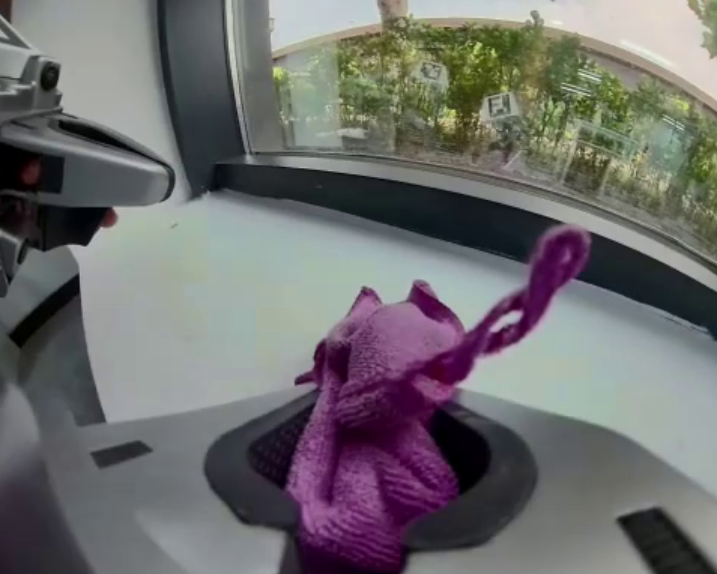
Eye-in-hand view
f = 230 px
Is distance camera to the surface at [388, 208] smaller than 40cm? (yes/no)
Yes
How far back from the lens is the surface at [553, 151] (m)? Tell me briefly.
The distance from the camera to the surface at [553, 151] is 0.173m.
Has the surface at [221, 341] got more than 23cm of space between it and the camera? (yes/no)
No
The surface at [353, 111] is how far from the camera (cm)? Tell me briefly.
The range from the camera to the surface at [353, 111] is 27.7cm.
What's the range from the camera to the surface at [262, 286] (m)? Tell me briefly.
The camera is separated from the surface at [262, 286] by 0.199m.
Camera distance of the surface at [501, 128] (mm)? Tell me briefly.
In camera coordinates, the surface at [501, 128] has a depth of 193mm.
